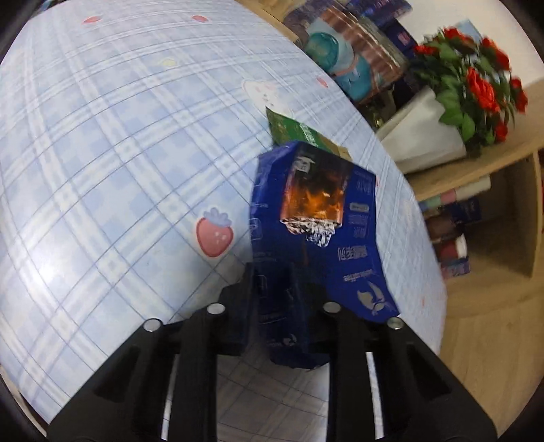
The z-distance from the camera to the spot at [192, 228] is 11.9 cm.
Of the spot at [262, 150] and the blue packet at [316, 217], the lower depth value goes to the blue packet at [316, 217].
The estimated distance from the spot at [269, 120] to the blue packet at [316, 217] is 10.3 cm.
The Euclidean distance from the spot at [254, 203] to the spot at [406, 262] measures 28.9 cm.
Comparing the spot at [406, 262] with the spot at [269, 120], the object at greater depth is the spot at [406, 262].
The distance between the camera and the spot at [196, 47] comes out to 16.2 cm.
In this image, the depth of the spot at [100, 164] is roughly 9.2 cm.
